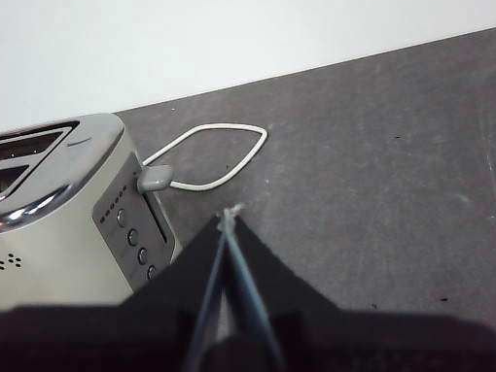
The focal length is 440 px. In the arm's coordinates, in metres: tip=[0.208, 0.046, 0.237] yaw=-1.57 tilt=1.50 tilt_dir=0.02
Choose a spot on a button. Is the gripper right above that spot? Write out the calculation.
Button: at (122, 218)
Going straight down, the gripper lands: below the picture
Gap right in the picture ≈ -0.116 m
Gap up in the picture ≈ 0.172 m
Picture right, in the arm's axes = (cos(yaw), sin(yaw)) = (cos(-1.57), sin(-1.57)) = (0.001, -1.000)
Picture up, in the arm's axes = (-sin(yaw), cos(yaw)) = (1.000, 0.001)
Move = gap right * picture right + gap up * picture up = -0.116 * (0.001, -1.000) + 0.172 * (1.000, 0.001) = (0.172, 0.116) m
Target = tip + move = (0.208, 0.046) + (0.172, 0.116) = (0.380, 0.162) m
Distance to move = sqrt(0.172^2 + 0.116^2) = 0.207 m
Lined up (within 0.02 m)? 0.207 >= 0.02, so no
